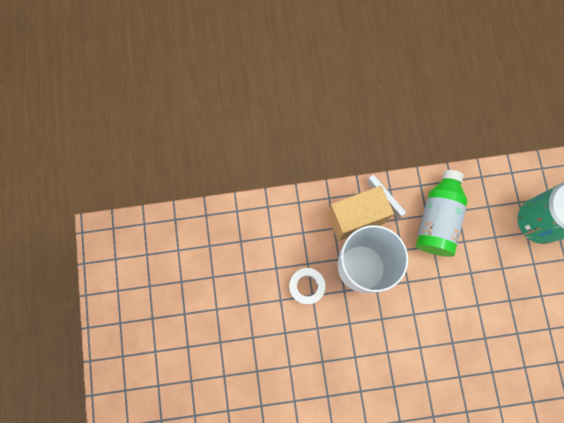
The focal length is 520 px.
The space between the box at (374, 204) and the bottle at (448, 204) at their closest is 0.049 metres.
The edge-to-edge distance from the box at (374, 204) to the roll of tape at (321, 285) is 0.059 metres.
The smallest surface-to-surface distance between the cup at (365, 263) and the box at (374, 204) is 0.009 metres.
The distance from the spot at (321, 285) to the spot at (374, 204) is 0.146 metres.
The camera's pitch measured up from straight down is 12°.
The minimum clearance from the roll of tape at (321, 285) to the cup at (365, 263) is 0.024 metres.
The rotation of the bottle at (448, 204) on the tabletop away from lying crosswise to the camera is 73°.
